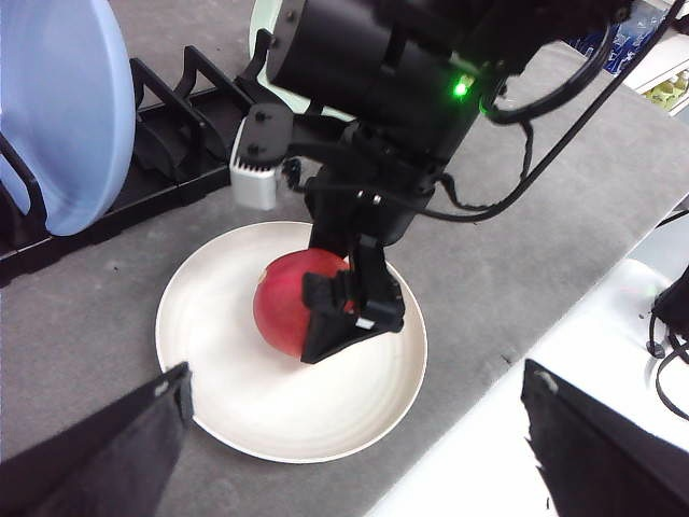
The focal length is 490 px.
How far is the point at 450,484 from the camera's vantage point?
1.151 feet

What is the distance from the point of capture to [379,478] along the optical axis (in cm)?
34.1

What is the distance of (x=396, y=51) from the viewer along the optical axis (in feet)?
0.73

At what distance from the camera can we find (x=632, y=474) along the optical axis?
3.13 inches

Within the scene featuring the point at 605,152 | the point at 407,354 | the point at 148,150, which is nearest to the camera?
the point at 407,354

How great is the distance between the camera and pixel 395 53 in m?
0.22

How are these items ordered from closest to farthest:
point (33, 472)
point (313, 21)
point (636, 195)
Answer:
point (33, 472) → point (313, 21) → point (636, 195)

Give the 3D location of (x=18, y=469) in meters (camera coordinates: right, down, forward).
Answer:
(-0.053, 0.033, 0.076)

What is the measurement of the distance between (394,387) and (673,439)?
0.835ft

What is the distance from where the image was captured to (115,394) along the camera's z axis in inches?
12.99

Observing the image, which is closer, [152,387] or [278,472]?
[152,387]

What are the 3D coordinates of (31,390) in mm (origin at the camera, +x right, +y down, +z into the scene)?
(-212, 86, 319)

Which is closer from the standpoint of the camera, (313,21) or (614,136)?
(313,21)

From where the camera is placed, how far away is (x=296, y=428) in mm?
341

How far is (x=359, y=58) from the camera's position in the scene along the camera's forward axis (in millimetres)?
221

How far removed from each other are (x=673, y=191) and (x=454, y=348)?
1.504 feet

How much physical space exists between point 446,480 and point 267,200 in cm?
23.7

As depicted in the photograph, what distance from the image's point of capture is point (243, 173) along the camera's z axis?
0.821 feet

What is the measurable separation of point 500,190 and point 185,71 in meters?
0.36

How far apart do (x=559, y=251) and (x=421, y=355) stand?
24.1cm

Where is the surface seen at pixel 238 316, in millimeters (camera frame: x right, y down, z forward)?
(-94, 46, 382)

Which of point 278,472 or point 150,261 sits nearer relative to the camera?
point 278,472

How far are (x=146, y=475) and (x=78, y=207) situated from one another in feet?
1.09
